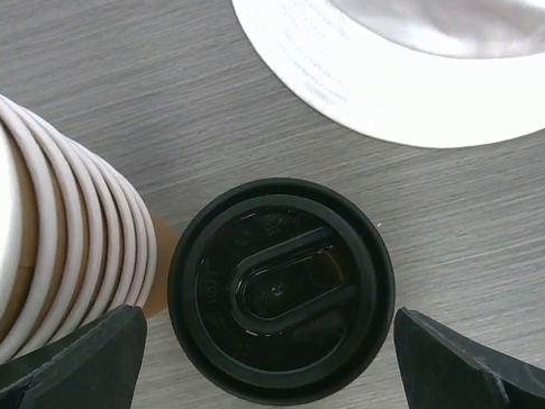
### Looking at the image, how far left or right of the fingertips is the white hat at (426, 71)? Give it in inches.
The horizontal offset in the image from the tool tip to the white hat at (426, 71) is 3.4 in right.

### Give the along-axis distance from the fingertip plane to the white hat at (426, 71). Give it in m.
The remaining forward travel before the fingers are even with the white hat at (426, 71) is 0.153 m.

